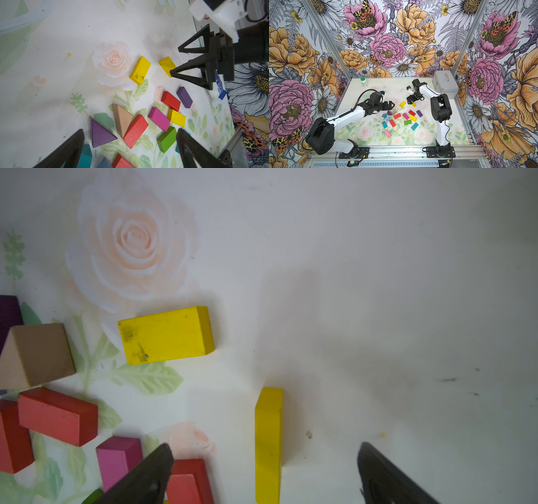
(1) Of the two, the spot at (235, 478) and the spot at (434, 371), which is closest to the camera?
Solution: spot at (434, 371)
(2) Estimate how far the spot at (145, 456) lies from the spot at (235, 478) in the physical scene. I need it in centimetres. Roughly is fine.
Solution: 8
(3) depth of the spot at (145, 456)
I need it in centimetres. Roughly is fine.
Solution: 17
